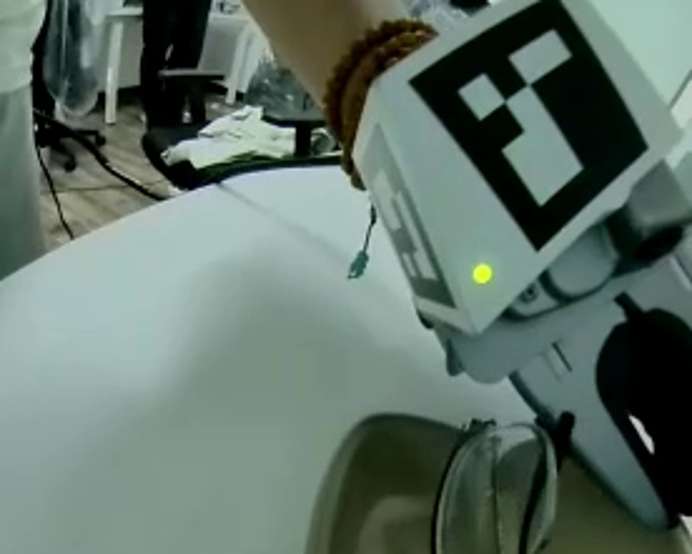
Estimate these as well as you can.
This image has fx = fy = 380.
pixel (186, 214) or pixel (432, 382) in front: pixel (432, 382)
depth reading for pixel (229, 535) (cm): 14.3
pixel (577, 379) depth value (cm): 11.3
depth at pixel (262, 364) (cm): 22.3
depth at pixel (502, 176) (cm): 8.8
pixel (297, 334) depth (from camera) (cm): 24.7
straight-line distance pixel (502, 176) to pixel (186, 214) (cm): 31.2
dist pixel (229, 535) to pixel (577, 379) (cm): 15.7
